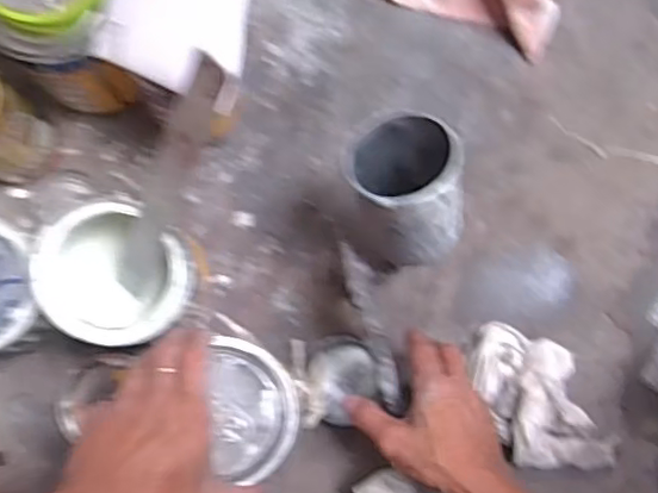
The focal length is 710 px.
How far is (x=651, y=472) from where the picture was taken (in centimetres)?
64.1

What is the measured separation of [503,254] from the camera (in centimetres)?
67.0

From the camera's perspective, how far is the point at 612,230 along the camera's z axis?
678 millimetres

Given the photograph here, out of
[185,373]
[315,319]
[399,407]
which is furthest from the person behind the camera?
[315,319]

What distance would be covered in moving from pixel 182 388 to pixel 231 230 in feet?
0.778

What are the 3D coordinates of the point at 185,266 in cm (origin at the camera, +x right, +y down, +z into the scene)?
(-10.3, 1.7, 53.3)

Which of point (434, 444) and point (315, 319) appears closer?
point (434, 444)

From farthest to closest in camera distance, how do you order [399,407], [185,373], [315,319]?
[315,319]
[399,407]
[185,373]

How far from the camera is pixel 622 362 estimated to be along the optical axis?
2.134ft

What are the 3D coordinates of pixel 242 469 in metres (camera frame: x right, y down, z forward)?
(-0.060, 0.156, 0.483)

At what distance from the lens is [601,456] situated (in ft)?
2.035

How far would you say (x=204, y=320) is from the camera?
25.79 inches

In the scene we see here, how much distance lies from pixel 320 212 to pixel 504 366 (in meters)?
0.221

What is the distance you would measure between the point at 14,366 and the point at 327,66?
15.29 inches

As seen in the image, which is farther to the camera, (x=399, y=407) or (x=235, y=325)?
(x=235, y=325)

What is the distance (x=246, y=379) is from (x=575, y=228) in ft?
1.199

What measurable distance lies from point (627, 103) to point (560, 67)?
0.077 meters

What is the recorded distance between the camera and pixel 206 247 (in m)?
0.665

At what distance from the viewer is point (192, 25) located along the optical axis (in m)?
0.532

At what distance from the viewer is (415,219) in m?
0.506

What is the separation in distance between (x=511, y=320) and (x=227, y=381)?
305mm

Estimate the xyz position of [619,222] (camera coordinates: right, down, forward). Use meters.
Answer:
(0.284, -0.023, 0.678)

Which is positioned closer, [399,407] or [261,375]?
[261,375]
